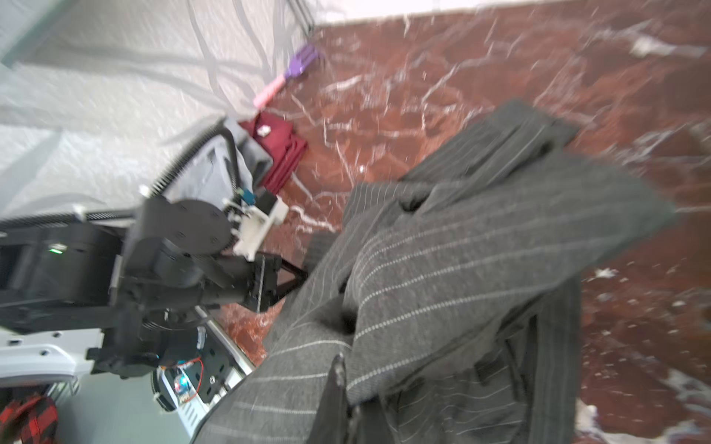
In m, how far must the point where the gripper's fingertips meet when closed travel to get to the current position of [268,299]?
0.238

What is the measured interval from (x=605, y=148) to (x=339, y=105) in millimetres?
431

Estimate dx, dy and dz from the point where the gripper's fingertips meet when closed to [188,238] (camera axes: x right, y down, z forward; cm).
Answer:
(-13.2, -3.9, 11.7)

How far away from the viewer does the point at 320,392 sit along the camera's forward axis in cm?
8.9

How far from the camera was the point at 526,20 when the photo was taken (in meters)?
0.415

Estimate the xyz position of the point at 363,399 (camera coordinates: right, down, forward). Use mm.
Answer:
(5, 46, 70)

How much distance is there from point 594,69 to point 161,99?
30.87 inches

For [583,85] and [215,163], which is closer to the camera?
[583,85]

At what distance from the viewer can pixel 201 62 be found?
592 millimetres

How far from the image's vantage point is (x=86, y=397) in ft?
1.689

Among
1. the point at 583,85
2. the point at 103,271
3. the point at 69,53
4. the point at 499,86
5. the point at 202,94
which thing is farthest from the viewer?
the point at 202,94

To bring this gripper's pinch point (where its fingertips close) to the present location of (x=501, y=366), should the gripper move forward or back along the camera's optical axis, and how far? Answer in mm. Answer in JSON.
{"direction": "forward", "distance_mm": 145}

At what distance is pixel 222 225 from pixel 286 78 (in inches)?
21.14

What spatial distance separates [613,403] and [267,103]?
767mm

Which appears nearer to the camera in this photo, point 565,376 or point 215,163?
point 565,376

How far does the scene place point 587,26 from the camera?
36.6cm

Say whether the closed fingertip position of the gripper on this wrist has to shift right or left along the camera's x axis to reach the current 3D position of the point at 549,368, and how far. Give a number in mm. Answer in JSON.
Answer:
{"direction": "right", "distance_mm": 194}

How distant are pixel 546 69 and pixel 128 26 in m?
0.742

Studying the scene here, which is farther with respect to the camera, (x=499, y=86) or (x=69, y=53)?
(x=69, y=53)

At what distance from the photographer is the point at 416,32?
0.518m

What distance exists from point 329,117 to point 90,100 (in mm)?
458

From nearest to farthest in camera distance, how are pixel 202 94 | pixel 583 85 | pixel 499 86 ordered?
pixel 583 85, pixel 499 86, pixel 202 94

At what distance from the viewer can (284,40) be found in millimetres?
727

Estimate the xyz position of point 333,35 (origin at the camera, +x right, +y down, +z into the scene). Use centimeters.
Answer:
(-3.4, -46.1, 65.2)

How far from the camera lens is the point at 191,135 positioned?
0.626 m

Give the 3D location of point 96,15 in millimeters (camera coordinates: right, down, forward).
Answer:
(-450, -353, 450)

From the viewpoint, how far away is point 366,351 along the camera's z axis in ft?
0.288
